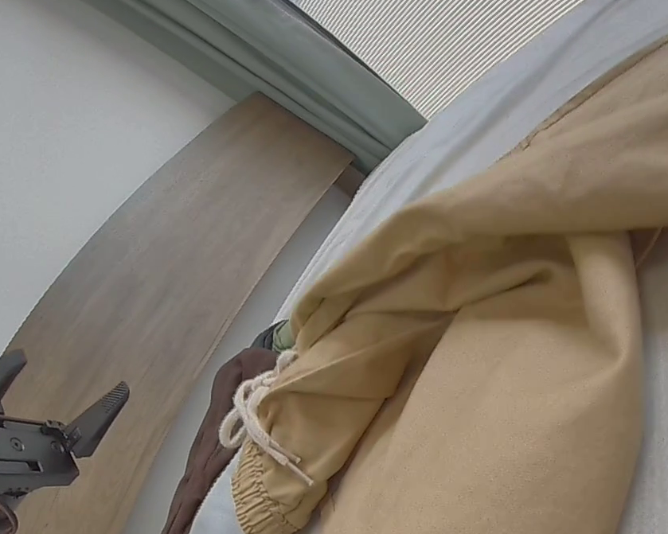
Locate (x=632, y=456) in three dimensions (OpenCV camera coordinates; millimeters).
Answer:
(74, 46, 77)

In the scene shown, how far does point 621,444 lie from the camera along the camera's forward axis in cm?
7.7

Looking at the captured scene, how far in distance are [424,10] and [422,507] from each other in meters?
1.28

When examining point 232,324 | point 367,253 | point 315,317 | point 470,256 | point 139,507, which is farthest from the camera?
point 232,324

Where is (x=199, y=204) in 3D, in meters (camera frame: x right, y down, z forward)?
(-0.351, -0.166, 1.134)

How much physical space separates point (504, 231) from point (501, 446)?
0.09m

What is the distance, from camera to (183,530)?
0.36m

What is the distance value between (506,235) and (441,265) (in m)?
0.04

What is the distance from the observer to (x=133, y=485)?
75.4 cm

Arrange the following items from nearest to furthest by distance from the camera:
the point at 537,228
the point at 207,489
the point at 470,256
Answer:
the point at 537,228 < the point at 470,256 < the point at 207,489

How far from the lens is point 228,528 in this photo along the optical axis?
1.033 feet

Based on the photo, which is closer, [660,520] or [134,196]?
[660,520]

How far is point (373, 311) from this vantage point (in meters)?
0.23

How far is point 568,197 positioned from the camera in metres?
0.13

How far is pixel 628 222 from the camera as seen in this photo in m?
0.11

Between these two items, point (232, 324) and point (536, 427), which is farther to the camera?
point (232, 324)

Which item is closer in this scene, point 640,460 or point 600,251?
point 640,460

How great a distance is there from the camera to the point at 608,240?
0.397 feet

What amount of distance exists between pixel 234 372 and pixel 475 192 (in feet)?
1.45

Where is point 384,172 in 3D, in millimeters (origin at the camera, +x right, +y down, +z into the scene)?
(126, -257, 1147)

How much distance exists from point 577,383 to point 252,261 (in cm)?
106.0

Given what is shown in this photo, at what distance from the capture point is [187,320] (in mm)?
973

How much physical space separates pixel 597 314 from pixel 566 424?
37 millimetres
